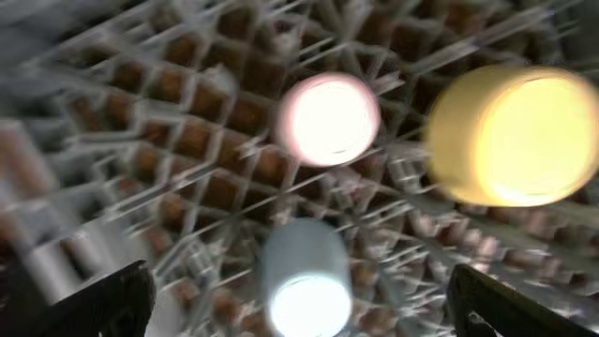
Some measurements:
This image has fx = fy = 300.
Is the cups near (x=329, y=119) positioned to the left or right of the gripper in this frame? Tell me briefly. With the gripper as reference, the cups near (x=329, y=119) sits to the right.
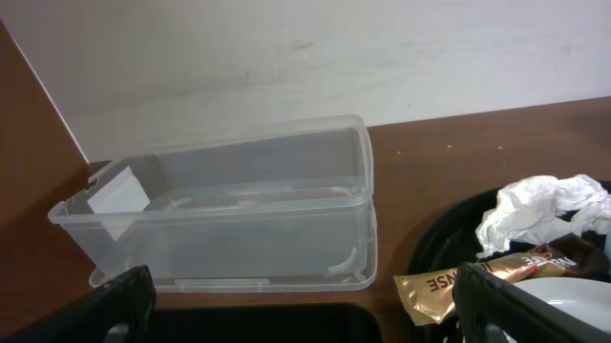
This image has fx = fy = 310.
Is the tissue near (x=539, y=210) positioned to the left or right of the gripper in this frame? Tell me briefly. With the gripper as reference, the tissue near (x=539, y=210) sits to the right.
